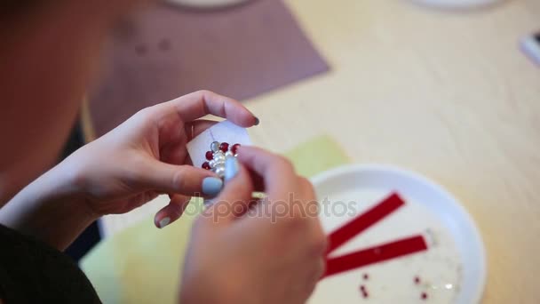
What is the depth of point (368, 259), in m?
0.55
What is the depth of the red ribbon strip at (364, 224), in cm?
58.3
